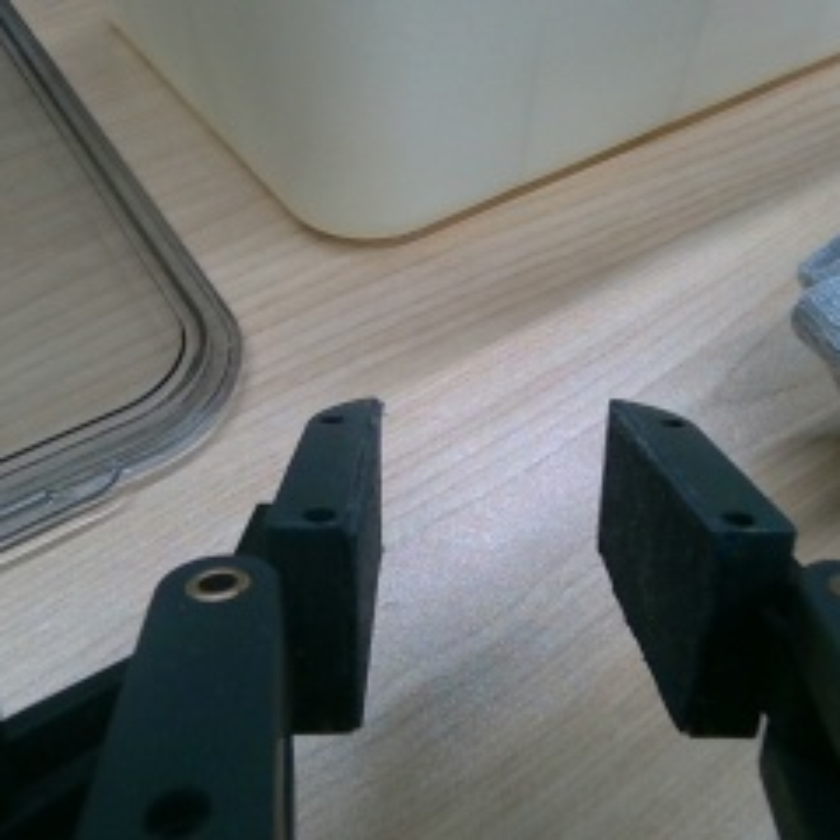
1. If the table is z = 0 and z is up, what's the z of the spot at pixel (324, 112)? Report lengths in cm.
3.9 centimeters
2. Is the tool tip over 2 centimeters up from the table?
yes
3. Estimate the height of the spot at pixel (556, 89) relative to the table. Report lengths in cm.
3.1 centimeters
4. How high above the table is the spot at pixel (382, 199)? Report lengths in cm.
1.6 centimeters
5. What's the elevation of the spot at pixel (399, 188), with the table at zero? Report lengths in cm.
1.9 centimeters
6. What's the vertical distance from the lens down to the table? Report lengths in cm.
12.5 centimeters
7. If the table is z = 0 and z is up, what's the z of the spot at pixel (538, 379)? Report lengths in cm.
0.0 centimeters
